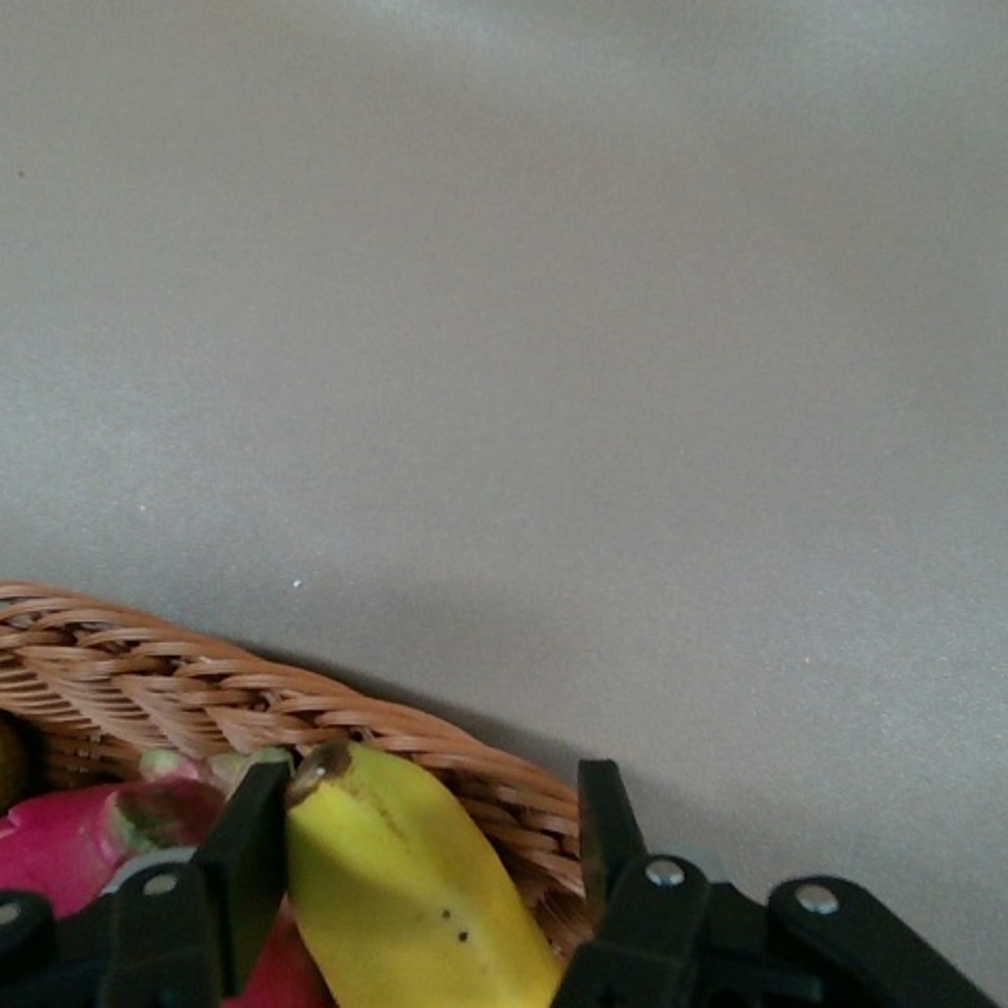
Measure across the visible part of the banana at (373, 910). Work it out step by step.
Physical size ≈ 3.6 cm
Endpoints: (309, 948), (489, 844)
Size in pixels = √((489 - 309)² + (948 - 844)²) = 208 px
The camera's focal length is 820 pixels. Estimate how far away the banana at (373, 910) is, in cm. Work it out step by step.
Distance from the camera = focal length · physical size / size in pixels = 820 · 3.6 / 208 = 14.2 cm
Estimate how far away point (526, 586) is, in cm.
23.9
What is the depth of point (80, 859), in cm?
16.0
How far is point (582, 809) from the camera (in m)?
0.15
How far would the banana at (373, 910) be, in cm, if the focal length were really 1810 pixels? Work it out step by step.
Distance from the camera = focal length · physical size / size in pixels = 1810 · 3.6 / 208 = 31.3 cm
